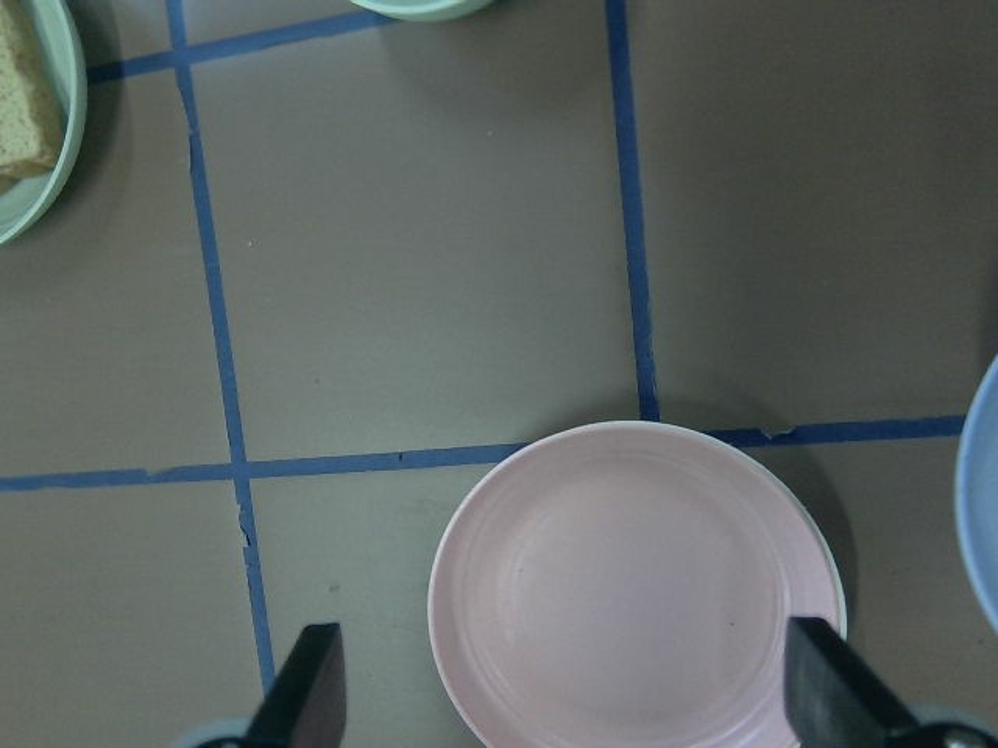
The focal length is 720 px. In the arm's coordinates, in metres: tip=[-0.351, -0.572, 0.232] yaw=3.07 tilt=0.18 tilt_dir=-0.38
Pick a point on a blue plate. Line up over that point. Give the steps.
Blue plate: at (969, 522)
Going straight down, the gripper lands at: (604, 462)
Offset right in the picture: about 0.165 m
Offset up in the picture: about -0.021 m
Picture right, in the arm's axes = (cos(yaw), sin(yaw)) = (cos(3.07), sin(3.07)) = (-0.997, 0.072)
Picture up, in the arm's axes = (-sin(yaw), cos(yaw)) = (-0.072, -0.997)
Move = offset right * picture right + offset up * picture up = 0.165 * (-0.997, 0.072) + (-0.021) * (-0.072, -0.997) = (-0.163, 0.033) m
Goal = tip + move = (-0.351, -0.572) + (-0.163, 0.033) = (-0.514, -0.539) m
Distance to move = sqrt((-0.163)^2 + 0.033^2) = 0.166 m
Already lined up (within 0.02 m)? 0.166 >= 0.02, so no
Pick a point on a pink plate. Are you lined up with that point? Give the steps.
Pink plate: at (621, 572)
Going straight down, the gripper lands at: (604, 462)
Offset right in the picture: about 0.008 m
Offset up in the picture: about -0.063 m
Picture right, in the arm's axes = (cos(yaw), sin(yaw)) = (cos(3.07), sin(3.07)) = (-0.997, 0.072)
Picture up, in the arm's axes = (-sin(yaw), cos(yaw)) = (-0.072, -0.997)
Move = offset right * picture right + offset up * picture up = 0.008 * (-0.997, 0.072) + (-0.063) * (-0.072, -0.997) = (-0.003, 0.063) m
Goal = tip + move = (-0.351, -0.572) + (-0.003, 0.063) = (-0.354, -0.509) m
Distance to move = sqrt((-0.003)^2 + 0.063^2) = 0.063 m
Lined up (within 0.02 m)? 0.063 >= 0.02, so no
